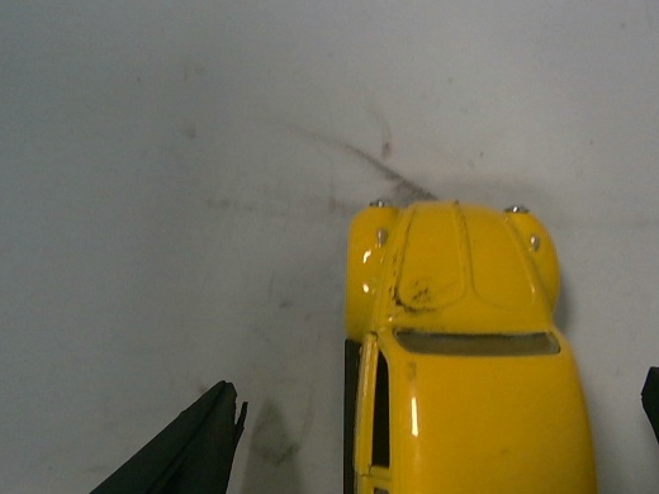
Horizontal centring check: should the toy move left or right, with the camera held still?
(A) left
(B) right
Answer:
(A) left
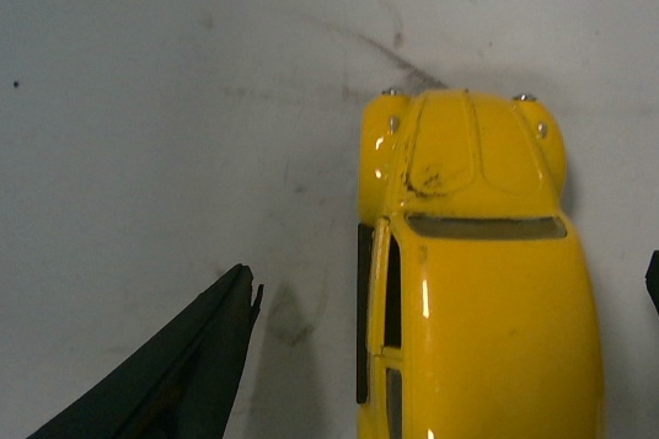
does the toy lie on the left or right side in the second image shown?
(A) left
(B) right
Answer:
(B) right
